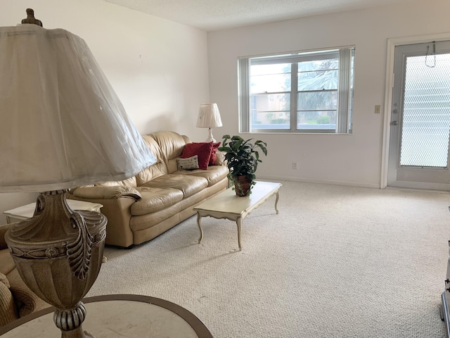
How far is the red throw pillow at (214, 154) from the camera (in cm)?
452.3
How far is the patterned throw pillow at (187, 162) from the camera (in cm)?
437.5
